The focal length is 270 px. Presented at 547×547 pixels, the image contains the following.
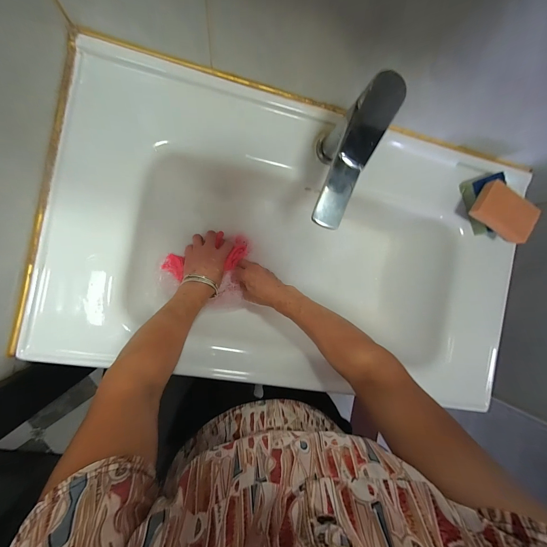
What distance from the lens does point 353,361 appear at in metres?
0.35

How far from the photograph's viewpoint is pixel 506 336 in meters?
0.72

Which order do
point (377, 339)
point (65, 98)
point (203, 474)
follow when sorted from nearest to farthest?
point (203, 474) < point (65, 98) < point (377, 339)

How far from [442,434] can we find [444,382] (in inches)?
12.60

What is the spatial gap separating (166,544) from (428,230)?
0.58m

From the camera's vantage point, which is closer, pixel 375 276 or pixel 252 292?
pixel 252 292

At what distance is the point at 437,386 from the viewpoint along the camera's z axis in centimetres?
53.0

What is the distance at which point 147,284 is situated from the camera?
0.47 metres

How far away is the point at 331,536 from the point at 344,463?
0.07 m

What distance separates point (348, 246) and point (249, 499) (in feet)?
1.54

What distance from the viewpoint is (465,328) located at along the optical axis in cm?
52.6

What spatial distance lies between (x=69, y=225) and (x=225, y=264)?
0.25m

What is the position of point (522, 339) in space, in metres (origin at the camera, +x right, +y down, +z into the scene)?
(0.626, 0.166, 0.672)

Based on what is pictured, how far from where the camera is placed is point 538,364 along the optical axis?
64.2cm

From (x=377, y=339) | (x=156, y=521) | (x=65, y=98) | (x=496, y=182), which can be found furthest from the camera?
(x=377, y=339)

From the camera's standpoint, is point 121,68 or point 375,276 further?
point 375,276

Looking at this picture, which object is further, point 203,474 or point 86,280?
point 86,280

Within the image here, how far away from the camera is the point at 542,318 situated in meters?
0.61

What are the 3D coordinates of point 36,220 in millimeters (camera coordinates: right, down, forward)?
(-332, -74, 374)

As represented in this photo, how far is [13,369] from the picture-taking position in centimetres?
38.5

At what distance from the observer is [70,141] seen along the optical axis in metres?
0.39

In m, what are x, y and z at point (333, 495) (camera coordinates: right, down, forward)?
(0.045, 0.166, 0.199)

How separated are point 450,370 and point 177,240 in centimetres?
58.9
